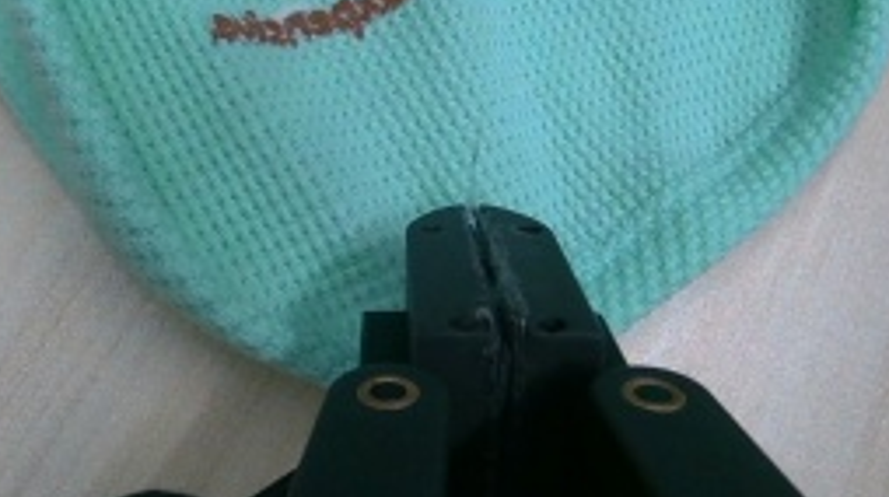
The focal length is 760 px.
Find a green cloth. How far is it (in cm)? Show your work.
Position in the image: (341, 19)
Edge pixels: (5, 91), (869, 91)
Size in pixels = 869 − 5 = 864 px
True size ≈ 14.1 cm
Depth = focal length × true size ÷ size in pixels = 760 × 14.1 ÷ 864 = 12.4 cm
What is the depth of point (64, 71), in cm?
9.4
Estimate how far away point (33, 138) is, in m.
0.110
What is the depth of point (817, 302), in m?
0.123
